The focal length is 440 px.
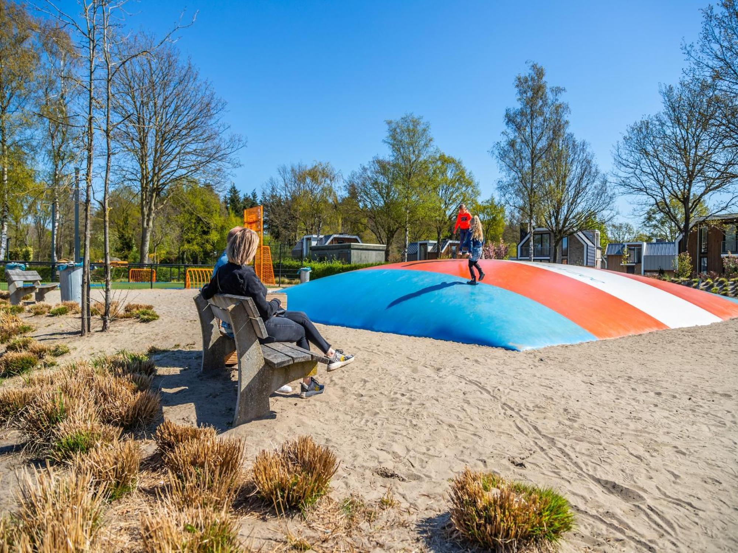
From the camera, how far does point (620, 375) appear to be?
5484 millimetres

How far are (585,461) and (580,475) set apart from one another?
25 cm

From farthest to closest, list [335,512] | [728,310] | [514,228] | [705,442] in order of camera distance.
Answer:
1. [514,228]
2. [728,310]
3. [705,442]
4. [335,512]

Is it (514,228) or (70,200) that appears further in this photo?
(514,228)

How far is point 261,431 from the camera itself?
11.4 feet

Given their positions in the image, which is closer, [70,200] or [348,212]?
[70,200]

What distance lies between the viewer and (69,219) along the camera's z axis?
35.3 m

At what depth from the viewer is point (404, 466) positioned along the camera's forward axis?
2.99 metres

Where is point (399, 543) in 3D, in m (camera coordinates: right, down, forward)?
(0.15, 1.31, 2.15)

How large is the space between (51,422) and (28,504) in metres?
1.28

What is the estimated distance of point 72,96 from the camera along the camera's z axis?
8055mm

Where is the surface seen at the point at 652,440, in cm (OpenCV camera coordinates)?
(222, 129, 343)

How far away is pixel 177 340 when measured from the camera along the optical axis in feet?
23.0

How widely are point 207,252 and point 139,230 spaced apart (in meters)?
6.38

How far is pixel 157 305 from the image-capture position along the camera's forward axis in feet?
38.3

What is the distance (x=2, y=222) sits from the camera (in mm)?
20703

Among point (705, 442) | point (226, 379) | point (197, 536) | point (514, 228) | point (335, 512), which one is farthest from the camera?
point (514, 228)

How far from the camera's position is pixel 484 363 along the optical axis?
19.5 feet

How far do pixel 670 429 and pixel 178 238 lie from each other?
42424 mm

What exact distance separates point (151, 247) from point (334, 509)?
41615 millimetres

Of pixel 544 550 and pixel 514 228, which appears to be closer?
pixel 544 550

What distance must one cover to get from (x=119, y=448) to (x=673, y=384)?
5629 millimetres

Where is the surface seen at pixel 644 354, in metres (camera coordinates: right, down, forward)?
(4.30, 1.22, 6.84)
